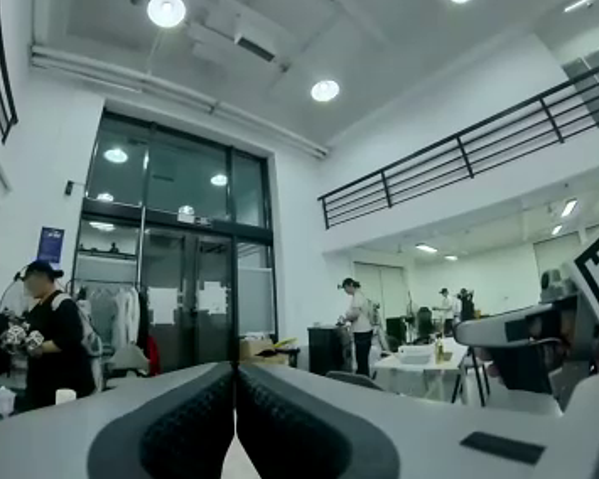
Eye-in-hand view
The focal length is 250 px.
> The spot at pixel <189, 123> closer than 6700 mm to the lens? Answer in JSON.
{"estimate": true}
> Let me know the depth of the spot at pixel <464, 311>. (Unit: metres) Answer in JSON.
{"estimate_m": 6.929}
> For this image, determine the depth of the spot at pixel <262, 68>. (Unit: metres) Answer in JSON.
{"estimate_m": 4.127}
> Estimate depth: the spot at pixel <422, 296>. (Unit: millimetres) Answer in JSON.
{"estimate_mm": 7856}
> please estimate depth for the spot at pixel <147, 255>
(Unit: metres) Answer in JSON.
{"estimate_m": 3.441}
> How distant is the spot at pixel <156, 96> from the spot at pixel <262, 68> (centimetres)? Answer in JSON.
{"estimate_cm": 200.1}
